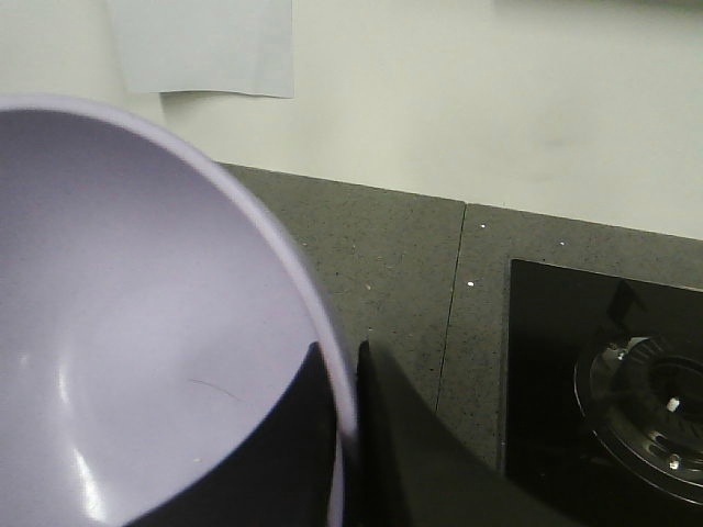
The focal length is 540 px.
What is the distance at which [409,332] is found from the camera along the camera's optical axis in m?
0.55

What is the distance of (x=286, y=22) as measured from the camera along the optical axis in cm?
62.0

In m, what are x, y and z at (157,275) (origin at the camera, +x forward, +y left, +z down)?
(0.149, 0.054, 0.008)

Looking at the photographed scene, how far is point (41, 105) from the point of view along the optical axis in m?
0.11

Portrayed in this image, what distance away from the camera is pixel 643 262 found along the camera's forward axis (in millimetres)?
645

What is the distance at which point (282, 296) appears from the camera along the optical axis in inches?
5.29

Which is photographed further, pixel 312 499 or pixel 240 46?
pixel 240 46

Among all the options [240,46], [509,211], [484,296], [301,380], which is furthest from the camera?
[509,211]

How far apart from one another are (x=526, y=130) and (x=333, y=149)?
0.794 feet

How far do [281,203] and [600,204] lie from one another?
1.309 feet

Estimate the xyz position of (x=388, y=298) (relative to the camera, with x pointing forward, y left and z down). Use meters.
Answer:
(0.589, -0.036, 0.056)

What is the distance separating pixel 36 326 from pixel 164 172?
2.54 inches

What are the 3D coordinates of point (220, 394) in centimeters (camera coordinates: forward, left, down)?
(14.9, 3.7, 4.0)

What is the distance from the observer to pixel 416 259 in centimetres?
63.7

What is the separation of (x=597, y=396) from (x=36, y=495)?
456 mm

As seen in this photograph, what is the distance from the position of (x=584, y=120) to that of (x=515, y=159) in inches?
3.44

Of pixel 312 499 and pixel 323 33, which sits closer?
pixel 312 499

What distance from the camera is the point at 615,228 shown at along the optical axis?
69.3cm

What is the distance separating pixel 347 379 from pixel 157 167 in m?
0.07

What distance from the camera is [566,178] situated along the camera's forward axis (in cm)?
67.0

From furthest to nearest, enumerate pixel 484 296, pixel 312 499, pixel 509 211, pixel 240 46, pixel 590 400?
1. pixel 509 211
2. pixel 240 46
3. pixel 484 296
4. pixel 590 400
5. pixel 312 499

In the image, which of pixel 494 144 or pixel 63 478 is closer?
pixel 63 478

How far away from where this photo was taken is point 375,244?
65.5 centimetres
